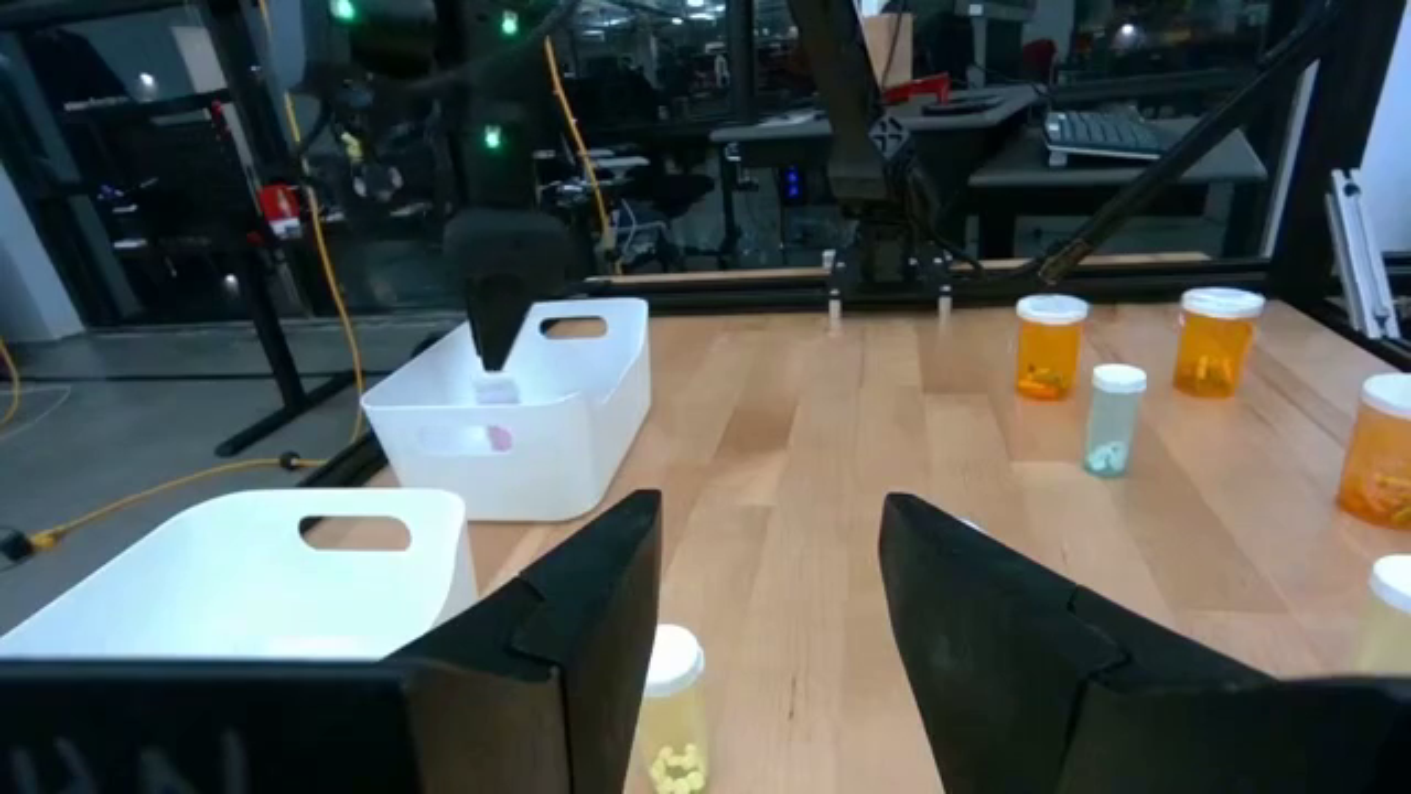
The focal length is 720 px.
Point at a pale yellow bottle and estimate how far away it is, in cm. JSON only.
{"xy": [673, 750], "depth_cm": 25.8}
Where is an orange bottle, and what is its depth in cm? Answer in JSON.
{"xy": [1374, 492], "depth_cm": 35.8}
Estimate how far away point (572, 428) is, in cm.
40.8
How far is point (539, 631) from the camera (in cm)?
6.4
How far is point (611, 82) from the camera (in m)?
2.874
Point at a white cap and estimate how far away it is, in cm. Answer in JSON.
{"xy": [677, 658], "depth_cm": 24.4}
